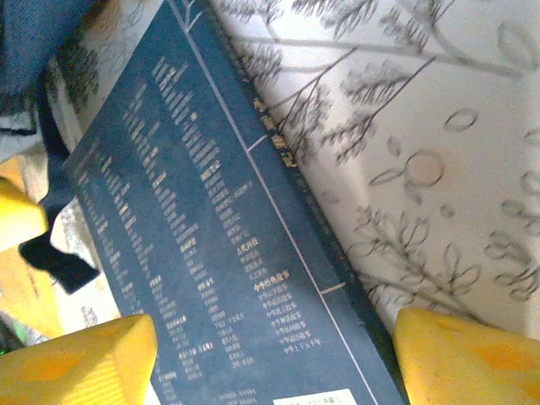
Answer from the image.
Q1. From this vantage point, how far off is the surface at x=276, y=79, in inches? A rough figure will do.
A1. About 4 in.

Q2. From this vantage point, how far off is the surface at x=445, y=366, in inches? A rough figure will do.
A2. About 3 in.

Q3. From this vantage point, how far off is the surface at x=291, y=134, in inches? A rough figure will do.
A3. About 4 in.

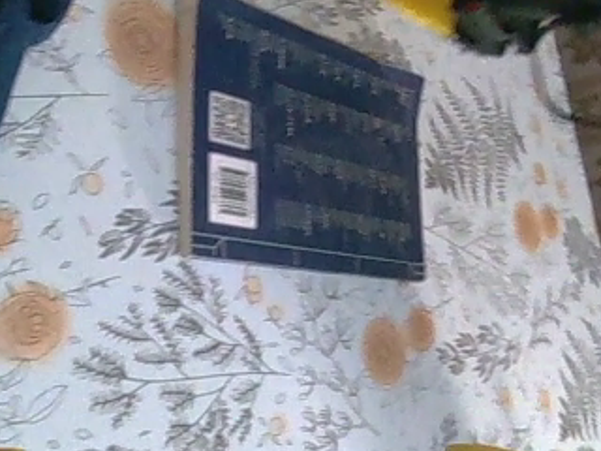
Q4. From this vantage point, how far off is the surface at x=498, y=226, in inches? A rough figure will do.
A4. About 22 in.

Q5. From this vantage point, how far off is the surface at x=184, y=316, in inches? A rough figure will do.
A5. About 13 in.

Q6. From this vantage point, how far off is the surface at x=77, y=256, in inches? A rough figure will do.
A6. About 11 in.

